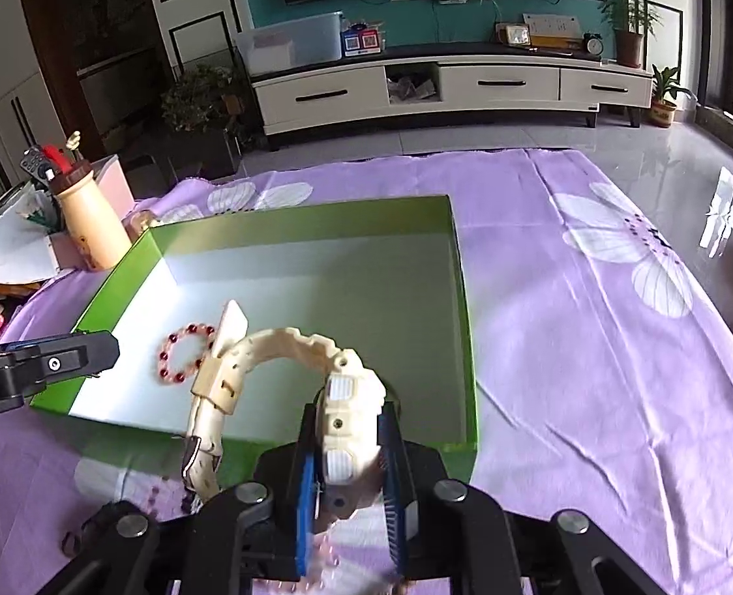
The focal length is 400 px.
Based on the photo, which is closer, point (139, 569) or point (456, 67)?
point (139, 569)

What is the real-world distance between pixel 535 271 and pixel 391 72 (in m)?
1.736

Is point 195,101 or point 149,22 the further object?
point 149,22

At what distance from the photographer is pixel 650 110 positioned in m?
1.733

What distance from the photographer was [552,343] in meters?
0.272

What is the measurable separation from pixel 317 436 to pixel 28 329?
508 millimetres

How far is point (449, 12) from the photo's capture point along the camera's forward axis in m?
1.657

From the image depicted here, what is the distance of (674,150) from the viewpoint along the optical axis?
160.3 centimetres

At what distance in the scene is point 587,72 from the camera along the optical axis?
154.4 cm

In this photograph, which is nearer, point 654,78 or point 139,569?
point 139,569

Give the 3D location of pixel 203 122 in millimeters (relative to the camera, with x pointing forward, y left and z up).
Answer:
(1781, 818, 896)

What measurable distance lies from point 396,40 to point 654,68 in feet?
5.110

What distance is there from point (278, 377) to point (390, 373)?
0.268 ft

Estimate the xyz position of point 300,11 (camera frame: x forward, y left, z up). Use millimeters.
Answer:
(1646, 319, 1464)

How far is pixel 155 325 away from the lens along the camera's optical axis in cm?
34.5

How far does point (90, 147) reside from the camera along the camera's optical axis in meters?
2.178

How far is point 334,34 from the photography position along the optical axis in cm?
149.9

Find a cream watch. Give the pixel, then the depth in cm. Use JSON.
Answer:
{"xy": [349, 418], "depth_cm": 9.7}
